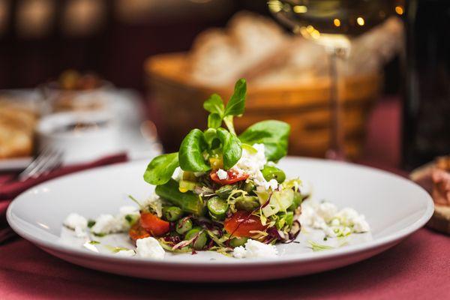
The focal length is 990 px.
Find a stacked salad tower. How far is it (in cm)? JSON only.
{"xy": [222, 185], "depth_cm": 62.7}
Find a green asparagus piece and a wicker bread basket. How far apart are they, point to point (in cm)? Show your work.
Green asparagus piece: pixel (181, 198), depth ~ 63.3 cm
Wicker bread basket: pixel (259, 105), depth ~ 88.3 cm
Gap across the image ~ 9.3 cm
Depth gap = 88.3 - 63.3 = 25.0 cm
Distance = sqrt(gap across the image**2 + depth gap**2) = sqrt(9.3**2 + 25.0**2) = 26.7 cm
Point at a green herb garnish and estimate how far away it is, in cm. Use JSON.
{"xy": [220, 140], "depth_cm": 62.4}
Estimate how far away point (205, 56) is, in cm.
101.7
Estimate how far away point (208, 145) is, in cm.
63.3
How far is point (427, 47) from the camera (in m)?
0.82
